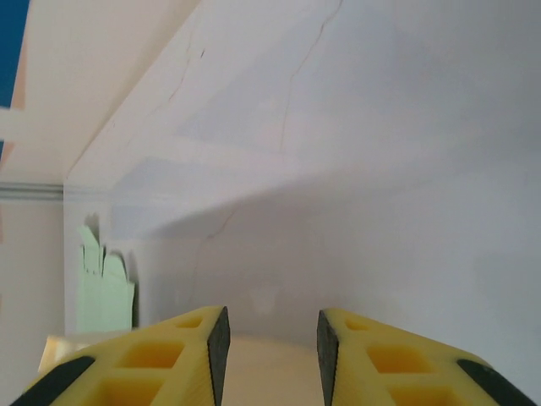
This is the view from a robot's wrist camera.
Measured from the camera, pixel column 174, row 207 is 35.1 centimeters away.
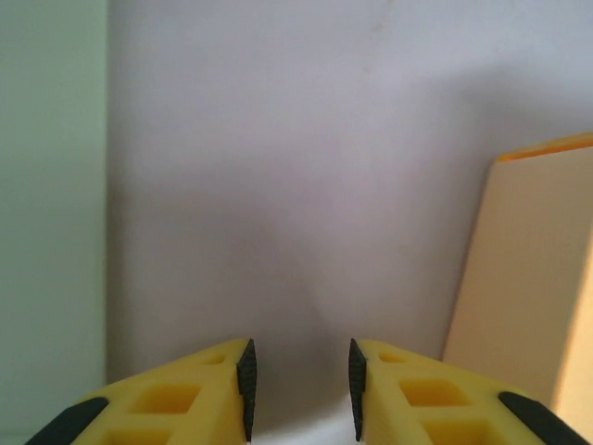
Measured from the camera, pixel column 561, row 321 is 7.4 centimeters away.
